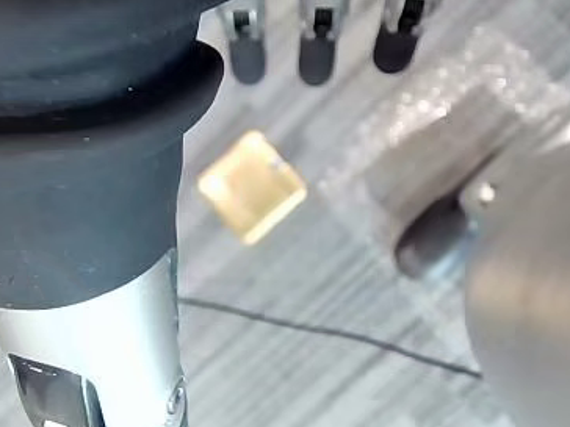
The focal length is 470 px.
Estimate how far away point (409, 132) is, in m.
0.590
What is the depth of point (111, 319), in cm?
6.8
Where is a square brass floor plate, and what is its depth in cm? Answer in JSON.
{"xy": [249, 186], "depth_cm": 58.6}
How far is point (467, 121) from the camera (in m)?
0.589
